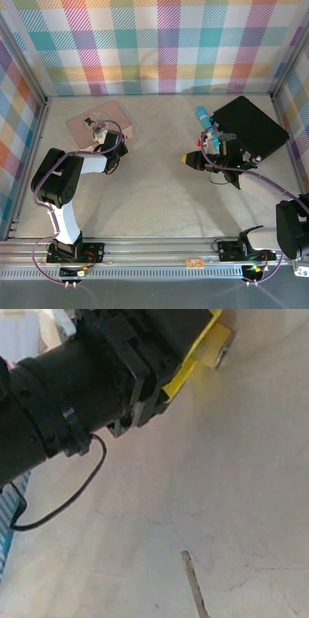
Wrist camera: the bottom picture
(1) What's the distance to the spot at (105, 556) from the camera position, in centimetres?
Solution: The camera is 47.1cm from the spot at (105, 556).
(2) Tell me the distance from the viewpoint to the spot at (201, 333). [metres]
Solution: Estimated at 0.325m.
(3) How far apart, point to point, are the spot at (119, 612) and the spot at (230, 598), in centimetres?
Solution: Approximately 14.1cm.
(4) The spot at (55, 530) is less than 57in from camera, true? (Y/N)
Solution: Y
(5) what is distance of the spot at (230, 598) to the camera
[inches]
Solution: 12.3in.
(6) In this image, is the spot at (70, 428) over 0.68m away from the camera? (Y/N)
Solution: N
